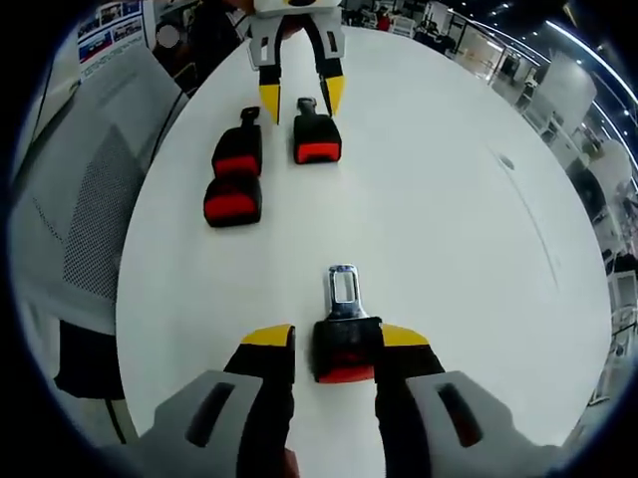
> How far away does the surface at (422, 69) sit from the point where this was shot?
The surface at (422, 69) sits 51.7 centimetres from the camera.
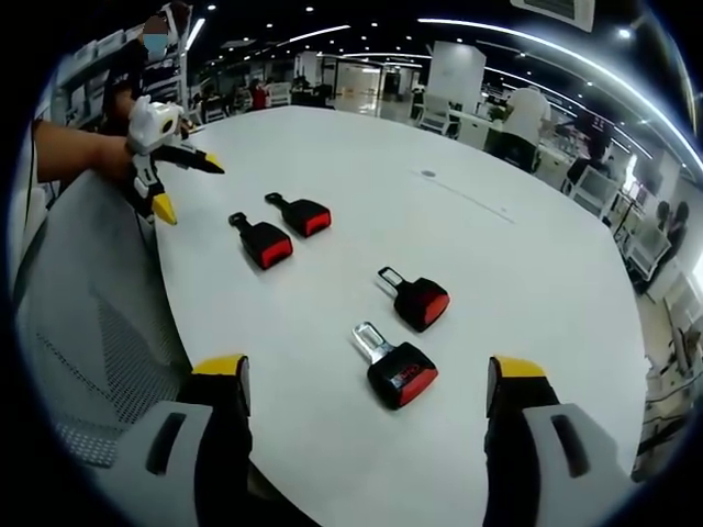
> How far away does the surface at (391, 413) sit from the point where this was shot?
The surface at (391, 413) sits 17.9 centimetres from the camera.
